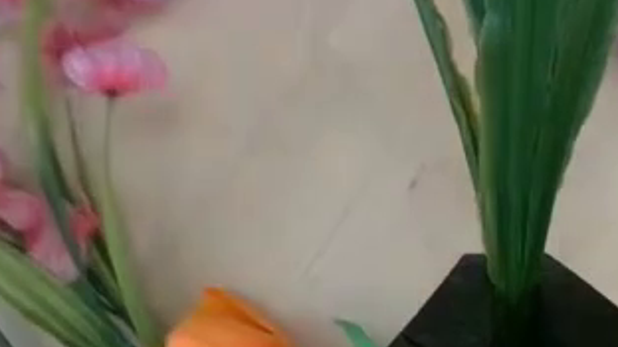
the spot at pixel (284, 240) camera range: 23.6 centimetres.
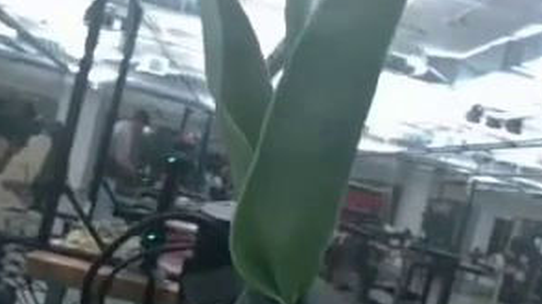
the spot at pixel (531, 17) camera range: 455.2 centimetres.
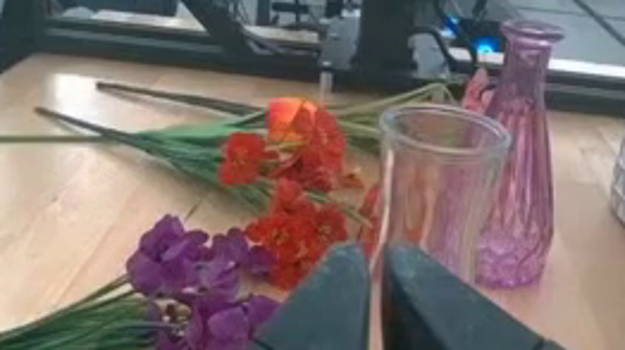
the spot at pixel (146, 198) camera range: 50.1 centimetres.
